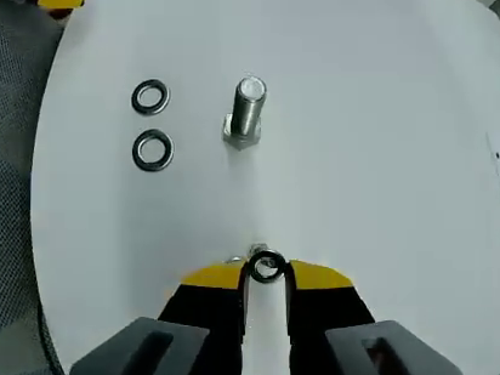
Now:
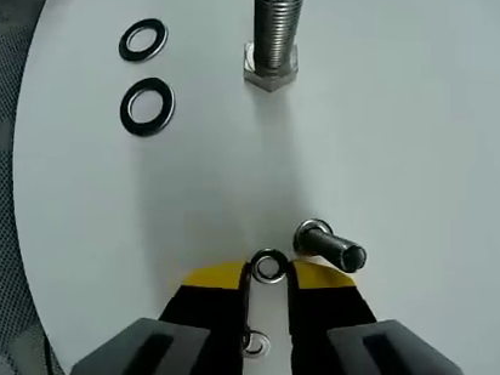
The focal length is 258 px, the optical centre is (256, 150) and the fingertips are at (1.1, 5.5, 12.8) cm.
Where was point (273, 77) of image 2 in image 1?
[243, 140]
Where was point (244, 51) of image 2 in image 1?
[224, 119]
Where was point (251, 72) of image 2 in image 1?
[228, 135]
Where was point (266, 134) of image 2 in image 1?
[235, 181]
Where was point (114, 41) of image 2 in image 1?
[126, 93]
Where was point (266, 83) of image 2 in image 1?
[238, 143]
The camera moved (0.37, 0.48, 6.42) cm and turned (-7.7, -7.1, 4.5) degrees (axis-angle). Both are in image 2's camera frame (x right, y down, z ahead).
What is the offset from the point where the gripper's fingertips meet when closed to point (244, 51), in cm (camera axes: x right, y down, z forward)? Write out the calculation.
Match in image 1: (224, 119)
Lens distortion: too large to triangulate
Depth ≈ 14.9 cm
Right of the camera ≈ -0.8 cm
Down from the camera ≈ -6.1 cm
Offset = (right, down, depth) − fingertips = (-0.8, -6.1, 14.9) − (1.1, 5.5, 12.8) = (-1.9, -11.6, 2.1) cm
Would closing now pinch that exact spot? no
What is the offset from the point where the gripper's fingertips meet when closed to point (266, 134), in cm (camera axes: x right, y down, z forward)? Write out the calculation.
Match in image 1: (235, 181)
Lens distortion: too large to triangulate
Depth ≈ 13.8 cm
Right of the camera = (x − centre x) × depth / focal length = (266 − 256) × 13.8 / 258 = 0.5 cm
Down from the camera = (y − centre y) × depth / focal length = (134 − 150) × 13.8 / 258 = -0.9 cm
Offset = (right, down, depth) − fingertips = (0.5, -0.9, 13.8) − (1.1, 5.5, 12.8) = (-0.6, -6.4, 1.0) cm
Would closing now pinch that exact spot? no
